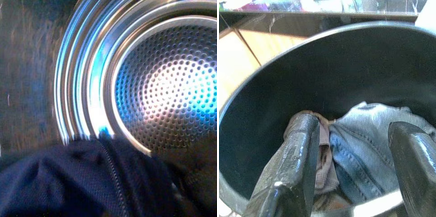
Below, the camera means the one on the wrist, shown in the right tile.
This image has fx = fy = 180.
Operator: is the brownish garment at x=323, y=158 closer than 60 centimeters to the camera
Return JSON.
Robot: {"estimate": true}
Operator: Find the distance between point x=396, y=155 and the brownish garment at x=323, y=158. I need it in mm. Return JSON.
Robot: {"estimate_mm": 234}
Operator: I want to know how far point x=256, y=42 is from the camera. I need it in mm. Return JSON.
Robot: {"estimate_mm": 984}
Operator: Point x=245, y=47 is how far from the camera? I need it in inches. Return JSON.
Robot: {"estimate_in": 44.5}
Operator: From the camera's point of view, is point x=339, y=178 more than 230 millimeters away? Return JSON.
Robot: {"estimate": true}
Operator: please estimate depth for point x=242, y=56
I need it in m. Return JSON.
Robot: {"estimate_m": 1.187}
